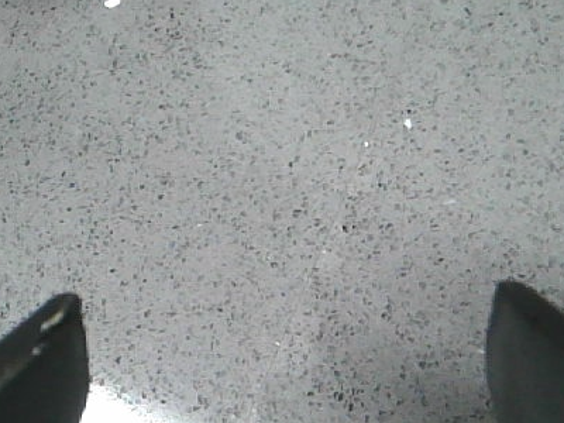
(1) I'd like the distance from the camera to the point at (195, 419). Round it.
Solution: Roughly 28 centimetres from the viewpoint.
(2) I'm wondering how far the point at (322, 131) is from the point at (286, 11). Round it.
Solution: Around 7 centimetres.
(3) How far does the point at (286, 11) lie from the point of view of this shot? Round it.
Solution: Roughly 33 centimetres from the viewpoint.
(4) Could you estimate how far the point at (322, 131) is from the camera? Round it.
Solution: Roughly 31 centimetres.
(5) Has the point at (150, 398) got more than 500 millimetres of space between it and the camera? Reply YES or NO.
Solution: NO
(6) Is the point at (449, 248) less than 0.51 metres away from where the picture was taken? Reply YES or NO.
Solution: YES
